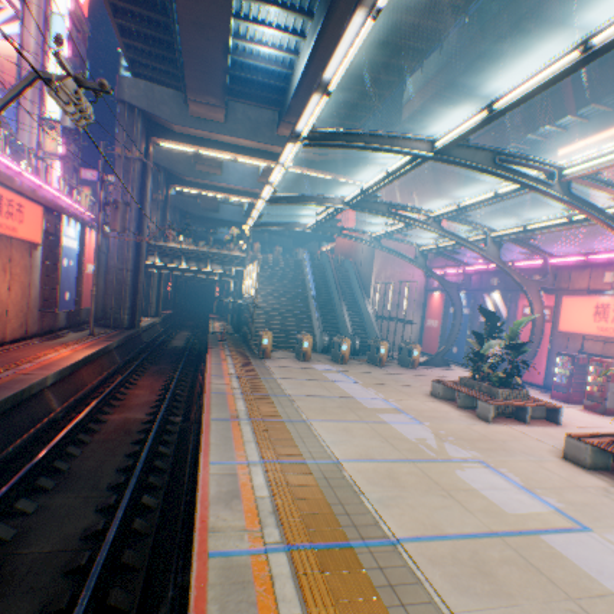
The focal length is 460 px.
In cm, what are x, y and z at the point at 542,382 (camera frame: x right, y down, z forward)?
(1109, 357, 2025)

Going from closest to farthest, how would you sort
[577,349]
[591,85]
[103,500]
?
[103,500] → [577,349] → [591,85]

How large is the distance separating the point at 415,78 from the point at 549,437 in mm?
24928

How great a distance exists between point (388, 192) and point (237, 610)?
31.8m

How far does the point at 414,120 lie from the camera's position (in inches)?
1221

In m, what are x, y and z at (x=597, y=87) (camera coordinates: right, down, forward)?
(12.98, -9.74, 19.89)

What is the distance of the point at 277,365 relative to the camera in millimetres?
21007

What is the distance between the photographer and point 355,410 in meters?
13.3

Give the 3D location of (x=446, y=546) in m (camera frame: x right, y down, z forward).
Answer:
(1.83, 3.16, 5.65)

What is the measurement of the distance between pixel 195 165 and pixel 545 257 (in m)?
34.3

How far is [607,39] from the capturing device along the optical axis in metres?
5.91

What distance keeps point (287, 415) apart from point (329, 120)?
82.5 feet

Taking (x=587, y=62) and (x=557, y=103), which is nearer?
(x=587, y=62)

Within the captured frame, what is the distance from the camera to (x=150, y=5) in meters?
22.9

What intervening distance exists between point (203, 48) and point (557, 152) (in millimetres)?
21144

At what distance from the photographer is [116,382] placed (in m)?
18.6

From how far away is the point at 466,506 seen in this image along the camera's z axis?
6941mm

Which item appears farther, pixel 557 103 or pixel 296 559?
pixel 557 103

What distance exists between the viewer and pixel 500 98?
26.8 ft

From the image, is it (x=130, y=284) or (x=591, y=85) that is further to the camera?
(x=130, y=284)

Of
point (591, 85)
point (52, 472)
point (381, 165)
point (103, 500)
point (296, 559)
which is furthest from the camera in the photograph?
point (381, 165)

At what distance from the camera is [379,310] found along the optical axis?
1321 inches

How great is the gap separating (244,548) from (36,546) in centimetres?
408
